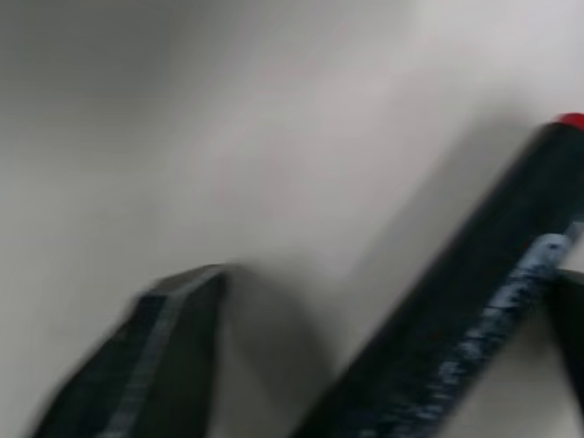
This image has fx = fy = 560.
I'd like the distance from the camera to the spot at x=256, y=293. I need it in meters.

0.110 m

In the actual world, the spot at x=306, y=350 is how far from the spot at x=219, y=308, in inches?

0.7 in

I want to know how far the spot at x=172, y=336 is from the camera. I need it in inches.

2.9 in

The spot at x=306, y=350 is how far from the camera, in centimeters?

10.6 cm

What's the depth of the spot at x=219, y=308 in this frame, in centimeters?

10.3 cm

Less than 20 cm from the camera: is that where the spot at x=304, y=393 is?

yes

